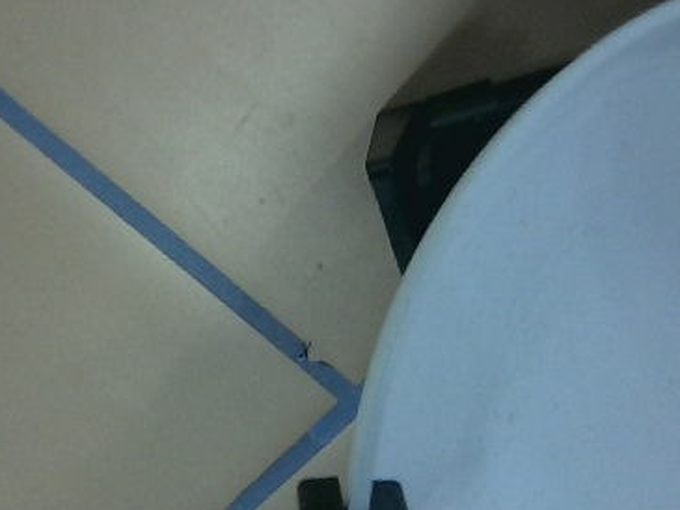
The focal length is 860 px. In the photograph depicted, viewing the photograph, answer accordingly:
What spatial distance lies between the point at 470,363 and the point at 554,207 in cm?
4.0

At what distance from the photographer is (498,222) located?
0.194m

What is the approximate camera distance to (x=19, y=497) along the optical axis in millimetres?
385

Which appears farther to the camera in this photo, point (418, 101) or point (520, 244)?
point (418, 101)

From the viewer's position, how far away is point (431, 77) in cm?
30.2

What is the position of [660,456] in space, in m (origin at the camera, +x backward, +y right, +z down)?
(-0.219, 0.078, 0.049)

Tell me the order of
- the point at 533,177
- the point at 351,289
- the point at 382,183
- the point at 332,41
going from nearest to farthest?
the point at 533,177 < the point at 382,183 < the point at 332,41 < the point at 351,289

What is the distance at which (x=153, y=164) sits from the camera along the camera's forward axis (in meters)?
0.322

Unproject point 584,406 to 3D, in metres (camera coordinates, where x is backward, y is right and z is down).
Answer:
(-0.210, 0.058, 0.036)

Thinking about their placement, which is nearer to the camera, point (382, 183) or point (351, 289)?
point (382, 183)

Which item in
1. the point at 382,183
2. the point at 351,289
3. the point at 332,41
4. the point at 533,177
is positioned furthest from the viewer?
the point at 351,289

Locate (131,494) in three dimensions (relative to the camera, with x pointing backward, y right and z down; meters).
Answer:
(-0.378, -0.092, 0.105)

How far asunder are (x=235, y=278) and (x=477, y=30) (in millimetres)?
129

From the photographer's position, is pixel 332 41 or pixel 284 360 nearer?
pixel 332 41

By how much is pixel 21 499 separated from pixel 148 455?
0.068 meters

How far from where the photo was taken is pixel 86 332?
13.82 inches

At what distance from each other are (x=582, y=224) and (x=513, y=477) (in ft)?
0.200

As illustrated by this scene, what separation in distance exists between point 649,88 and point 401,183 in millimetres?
72

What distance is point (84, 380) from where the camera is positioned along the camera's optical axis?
359mm

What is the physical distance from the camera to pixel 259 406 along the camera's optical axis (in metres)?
0.356

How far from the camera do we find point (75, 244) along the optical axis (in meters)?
0.338

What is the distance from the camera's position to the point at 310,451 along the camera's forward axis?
1.184ft

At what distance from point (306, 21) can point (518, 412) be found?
0.160m
